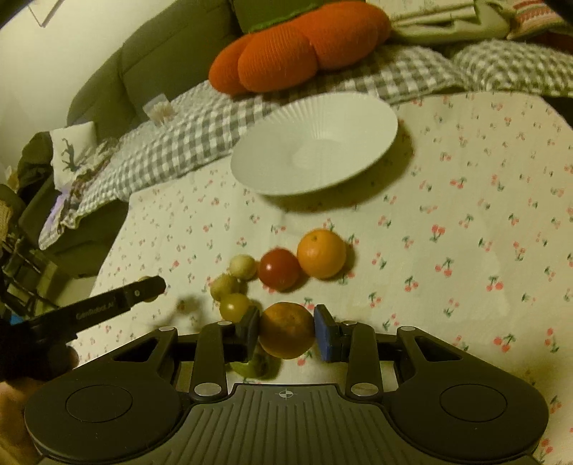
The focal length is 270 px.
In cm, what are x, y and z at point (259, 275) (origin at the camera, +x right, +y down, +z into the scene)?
(-2.4, 2.4, 22.9)

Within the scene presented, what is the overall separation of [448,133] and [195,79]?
2.831ft

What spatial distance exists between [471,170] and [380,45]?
0.355 m

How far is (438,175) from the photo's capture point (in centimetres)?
23.0

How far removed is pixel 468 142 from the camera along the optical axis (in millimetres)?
236

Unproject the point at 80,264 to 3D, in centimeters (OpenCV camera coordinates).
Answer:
(-97.1, 8.1, 97.7)

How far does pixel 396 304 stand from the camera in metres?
0.179

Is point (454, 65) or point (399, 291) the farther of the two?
point (454, 65)

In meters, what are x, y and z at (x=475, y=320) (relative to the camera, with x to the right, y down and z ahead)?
(0.128, 0.050, 0.145)

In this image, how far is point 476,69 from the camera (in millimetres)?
285

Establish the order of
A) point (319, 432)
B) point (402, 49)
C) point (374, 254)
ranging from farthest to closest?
point (402, 49) → point (374, 254) → point (319, 432)

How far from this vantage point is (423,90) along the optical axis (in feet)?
0.937

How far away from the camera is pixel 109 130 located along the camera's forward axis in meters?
0.929

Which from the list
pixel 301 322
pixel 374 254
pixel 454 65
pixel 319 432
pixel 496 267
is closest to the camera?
pixel 319 432

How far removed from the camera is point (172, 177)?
46.9 cm

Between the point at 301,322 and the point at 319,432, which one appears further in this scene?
the point at 301,322

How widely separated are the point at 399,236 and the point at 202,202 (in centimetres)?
28.0

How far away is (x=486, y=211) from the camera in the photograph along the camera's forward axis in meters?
0.184

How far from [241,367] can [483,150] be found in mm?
318

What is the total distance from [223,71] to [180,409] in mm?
464

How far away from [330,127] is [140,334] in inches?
14.16

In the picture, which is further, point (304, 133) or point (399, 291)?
point (304, 133)

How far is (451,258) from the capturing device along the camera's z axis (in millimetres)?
179
